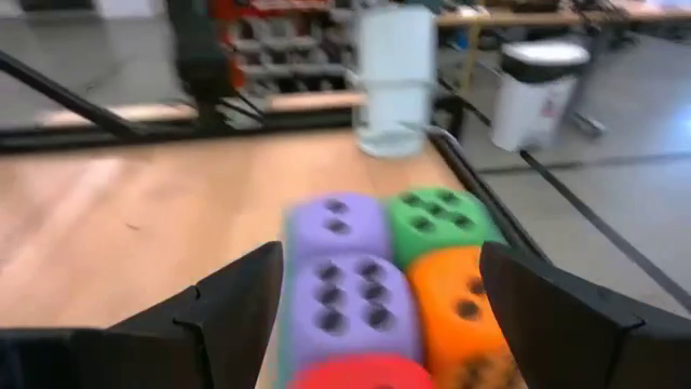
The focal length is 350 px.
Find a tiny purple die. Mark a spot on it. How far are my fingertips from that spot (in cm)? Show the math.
Where the fingertips would meet: at (382, 257), depth ≈ 10.9 cm
Tiny purple die: at (353, 312), depth ≈ 21.3 cm
Ahead = object depth − fingertip depth = 21.3 − 10.9 = 10.4 cm
Right of the fingertips ≈ -0.8 cm
Down from the fingertips ≈ 5.2 cm
Total distance = √(ahead² + right² + down²) = √(10.4² + (-0.8)² + 5.2²) = 11.7 cm
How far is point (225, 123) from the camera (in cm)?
58.2
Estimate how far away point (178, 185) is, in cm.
48.3
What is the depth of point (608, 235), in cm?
155.5
